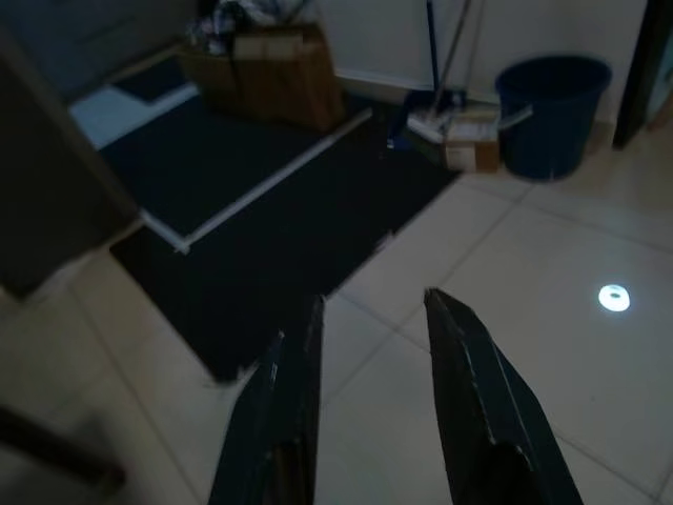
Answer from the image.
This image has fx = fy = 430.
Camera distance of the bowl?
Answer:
I don't see the bowl anywhere in the frame.
What's the camera depth reading for the spot at x=145, y=437?
Answer:
905 mm.
Check whether the camera can see a blue bucket. Yes or no?
Answer:
Yes.
Where in the image can you see the small carton?
Answer:
x=470, y=154
